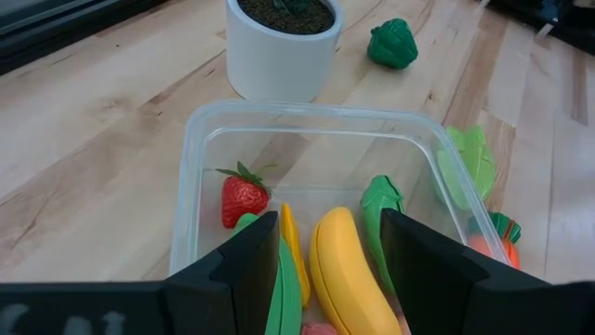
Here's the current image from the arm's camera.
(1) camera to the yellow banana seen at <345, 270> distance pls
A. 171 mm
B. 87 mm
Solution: A. 171 mm
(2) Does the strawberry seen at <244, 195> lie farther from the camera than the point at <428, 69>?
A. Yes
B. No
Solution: B. No
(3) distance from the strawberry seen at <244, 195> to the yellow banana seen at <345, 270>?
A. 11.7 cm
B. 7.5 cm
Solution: B. 7.5 cm
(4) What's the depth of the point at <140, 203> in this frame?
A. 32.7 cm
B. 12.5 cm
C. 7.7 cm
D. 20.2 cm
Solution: D. 20.2 cm
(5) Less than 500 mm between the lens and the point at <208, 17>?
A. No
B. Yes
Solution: B. Yes
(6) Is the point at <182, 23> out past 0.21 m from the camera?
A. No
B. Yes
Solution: B. Yes
